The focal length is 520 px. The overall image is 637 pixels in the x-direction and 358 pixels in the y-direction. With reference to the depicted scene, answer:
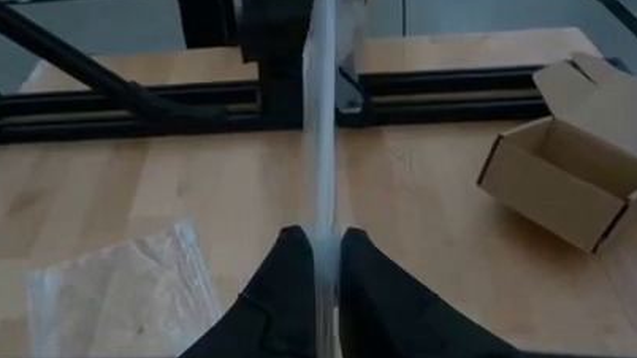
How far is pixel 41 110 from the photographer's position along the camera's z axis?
1.913 ft

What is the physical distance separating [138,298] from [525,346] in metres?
0.30

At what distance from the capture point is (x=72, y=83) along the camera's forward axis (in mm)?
627

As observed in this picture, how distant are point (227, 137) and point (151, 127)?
0.09 metres

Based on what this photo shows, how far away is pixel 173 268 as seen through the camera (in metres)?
0.44

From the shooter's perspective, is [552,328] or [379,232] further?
[379,232]

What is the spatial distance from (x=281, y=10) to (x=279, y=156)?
0.15 meters

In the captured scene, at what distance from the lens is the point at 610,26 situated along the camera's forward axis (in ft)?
6.95

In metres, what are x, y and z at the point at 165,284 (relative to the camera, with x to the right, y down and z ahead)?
(-0.131, 0.090, 0.431)

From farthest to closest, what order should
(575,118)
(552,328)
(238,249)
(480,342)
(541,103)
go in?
(541,103) → (575,118) → (238,249) → (552,328) → (480,342)

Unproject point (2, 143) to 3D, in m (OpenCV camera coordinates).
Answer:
(-0.367, -0.041, 0.562)

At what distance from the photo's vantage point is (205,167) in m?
0.53

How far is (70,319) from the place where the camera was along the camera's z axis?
40.6 centimetres

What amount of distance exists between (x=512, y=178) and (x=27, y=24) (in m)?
0.47

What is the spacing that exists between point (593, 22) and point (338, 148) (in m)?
2.01

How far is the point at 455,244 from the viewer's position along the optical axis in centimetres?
46.0

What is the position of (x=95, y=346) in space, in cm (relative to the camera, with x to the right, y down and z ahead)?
(-17.5, 13.1, 39.0)

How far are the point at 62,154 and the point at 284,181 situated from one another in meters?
0.26

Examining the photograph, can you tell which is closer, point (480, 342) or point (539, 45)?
point (480, 342)

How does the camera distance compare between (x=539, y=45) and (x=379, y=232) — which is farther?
(x=539, y=45)

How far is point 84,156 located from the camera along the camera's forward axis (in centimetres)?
54.7

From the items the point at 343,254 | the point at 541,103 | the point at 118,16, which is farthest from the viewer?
the point at 118,16

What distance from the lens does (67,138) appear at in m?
0.56
